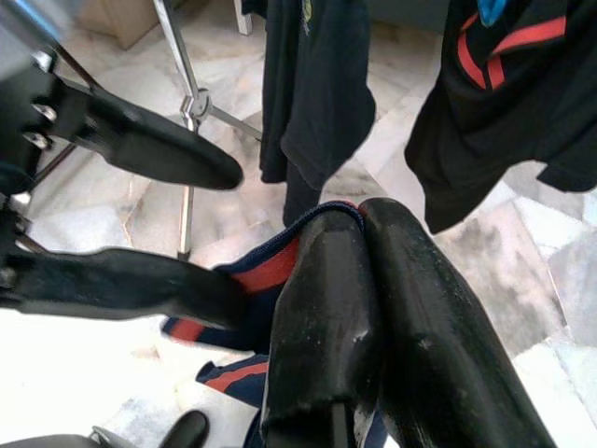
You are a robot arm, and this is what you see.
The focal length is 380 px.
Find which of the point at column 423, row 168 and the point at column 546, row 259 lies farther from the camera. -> the point at column 546, row 259
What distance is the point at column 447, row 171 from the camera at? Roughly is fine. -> about 62 centimeters
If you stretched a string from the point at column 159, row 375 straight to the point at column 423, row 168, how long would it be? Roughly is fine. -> about 67 centimeters
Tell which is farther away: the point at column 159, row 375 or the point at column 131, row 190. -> the point at column 131, row 190
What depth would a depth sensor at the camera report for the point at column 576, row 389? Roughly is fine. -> about 75 centimeters
